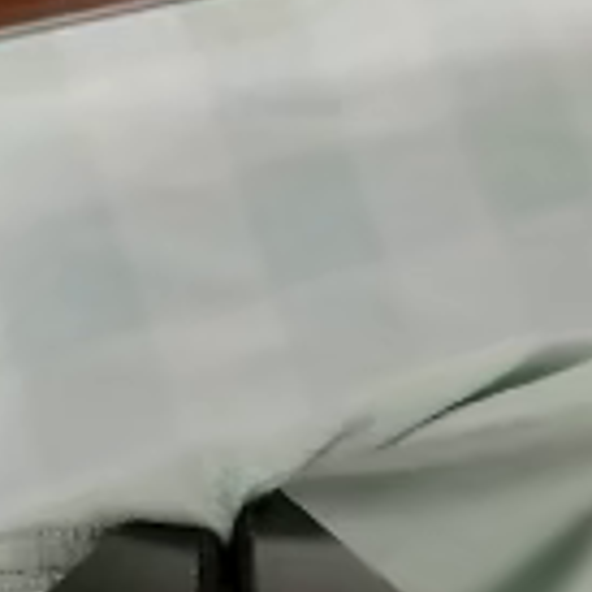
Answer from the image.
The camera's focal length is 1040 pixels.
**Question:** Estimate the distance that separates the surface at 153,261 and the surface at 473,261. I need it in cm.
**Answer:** roughly 10.1 centimeters

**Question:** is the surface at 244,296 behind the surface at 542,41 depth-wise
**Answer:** no

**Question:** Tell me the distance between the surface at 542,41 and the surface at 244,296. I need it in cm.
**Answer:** roughly 13.8 centimeters

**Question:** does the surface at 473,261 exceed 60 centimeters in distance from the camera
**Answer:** no

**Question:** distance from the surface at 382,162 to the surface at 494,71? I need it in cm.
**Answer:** roughly 5.3 centimeters

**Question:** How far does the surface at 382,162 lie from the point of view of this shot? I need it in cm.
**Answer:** roughly 33.1 centimeters

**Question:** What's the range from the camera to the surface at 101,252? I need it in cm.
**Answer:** roughly 30.1 centimeters

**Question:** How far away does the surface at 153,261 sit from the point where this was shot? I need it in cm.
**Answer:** roughly 30.4 centimeters

